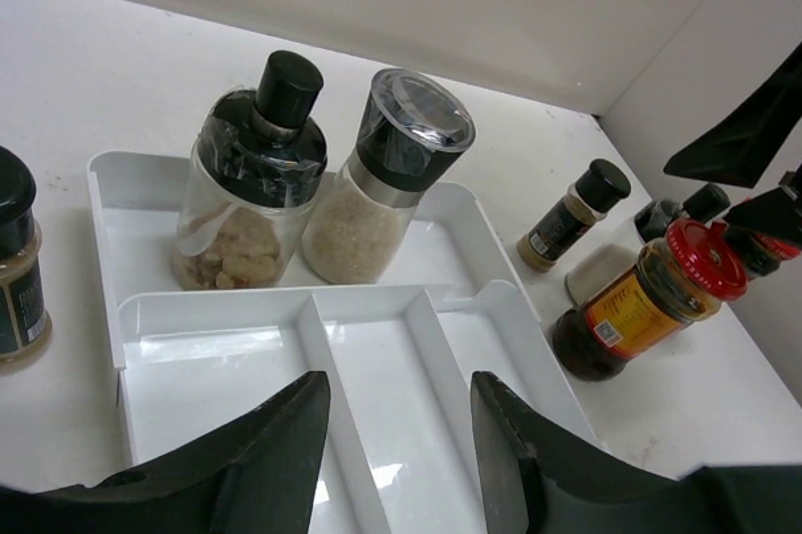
Operator: Estimate the straight-line distance from the gripper tips to the grey-lidded jar at (x=416, y=129). Roughly is fine.
Robot: I estimate 16 centimetres.
Operator: How far does the TCP still need to travel forward to reach the level of the black-capped jar at (x=24, y=318)? Roughly is fine.
Robot: 6 centimetres forward.
Operator: How far laterally do the gripper fingers have to travel to be aligned with the red-capped jar at (x=682, y=278)? Roughly is fine.
Robot: 18 centimetres to the right, approximately.
Operator: Given the gripper's current pointing direction, how far ahead of the fingertips is the red-capped jar at (x=682, y=278)? Roughly is fine.
Robot: About 15 centimetres, forward only.
Operator: Before grasping the black-capped jar at (x=24, y=318), does the gripper need to go left?
Robot: Yes.
